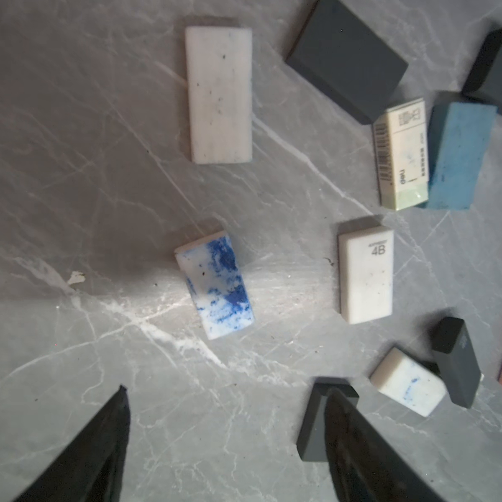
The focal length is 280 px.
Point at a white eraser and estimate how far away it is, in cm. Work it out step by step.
Pixel: (217, 46)
Endpoints: (188, 95), (251, 94)
Size in pixels = sqrt((251 - 188)**2 + (95 - 94)**2) = 63 px
Physical size ~ 2.4 cm
Depth = focal length * physical size / size in pixels = 280 * 2.4 / 63 = 10.7 cm
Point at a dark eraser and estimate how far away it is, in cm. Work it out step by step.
Pixel: (340, 56)
Endpoints: (304, 26), (390, 95)
Size in pixels = sqrt((390 - 304)**2 + (95 - 26)**2) = 110 px
Physical size ~ 4.4 cm
Depth = focal length * physical size / size in pixels = 280 * 4.4 / 110 = 11.2 cm
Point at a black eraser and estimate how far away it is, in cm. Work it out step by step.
Pixel: (460, 372)
Endpoints: (443, 319), (471, 406)
Size in pixels = sqrt((471 - 443)**2 + (406 - 319)**2) = 91 px
Physical size ~ 5.1 cm
Depth = focal length * physical size / size in pixels = 280 * 5.1 / 91 = 15.7 cm
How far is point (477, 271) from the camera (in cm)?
16.1
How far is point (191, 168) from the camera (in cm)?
12.1
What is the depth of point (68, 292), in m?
0.127
